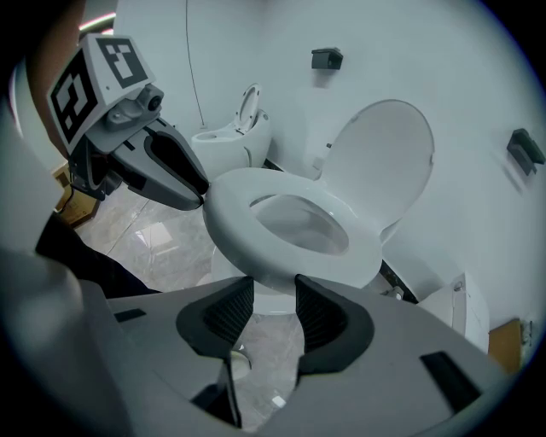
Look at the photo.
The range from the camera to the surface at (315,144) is 850 millimetres.
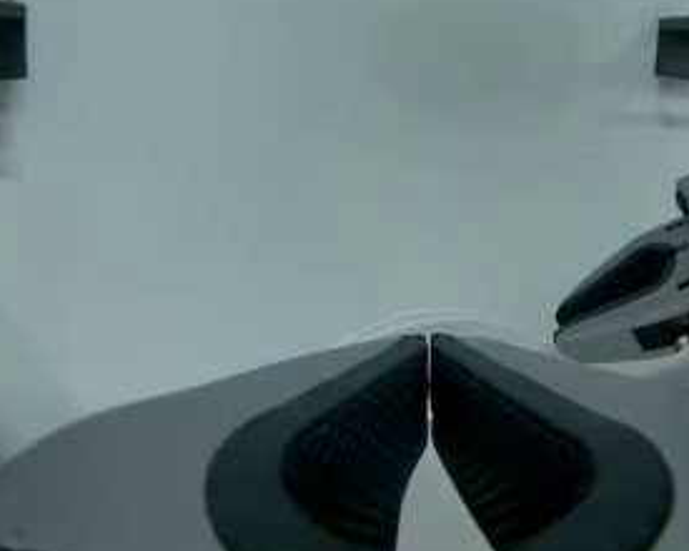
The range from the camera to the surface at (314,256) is 551 millimetres.
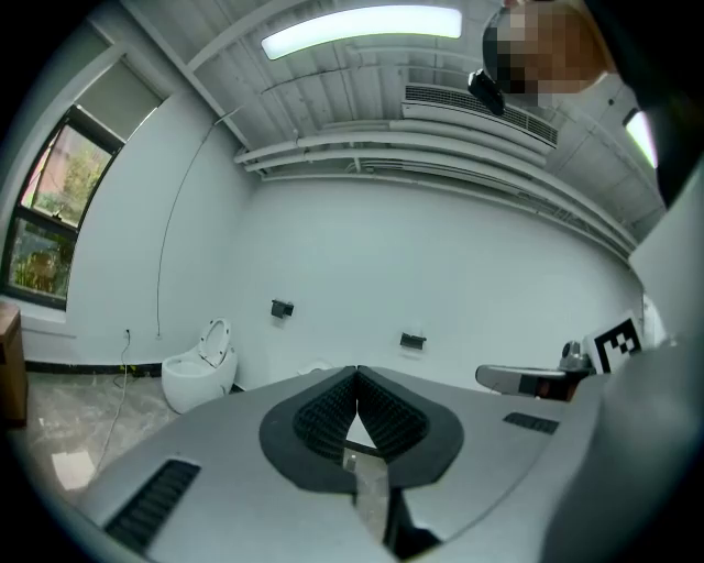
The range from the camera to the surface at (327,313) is 1349 millimetres.
